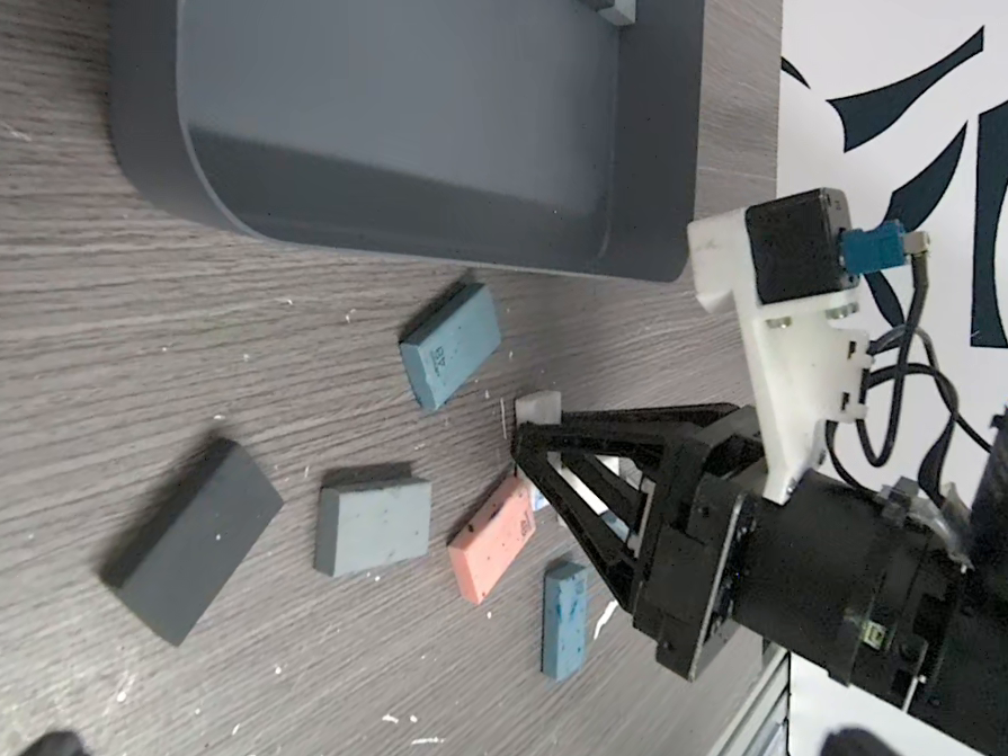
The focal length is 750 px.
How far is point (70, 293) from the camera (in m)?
0.17
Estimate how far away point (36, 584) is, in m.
0.17
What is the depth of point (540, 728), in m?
0.36
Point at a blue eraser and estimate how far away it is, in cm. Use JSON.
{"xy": [446, 345], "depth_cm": 27.2}
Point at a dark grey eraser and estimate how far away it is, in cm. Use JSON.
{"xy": [184, 557], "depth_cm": 19.4}
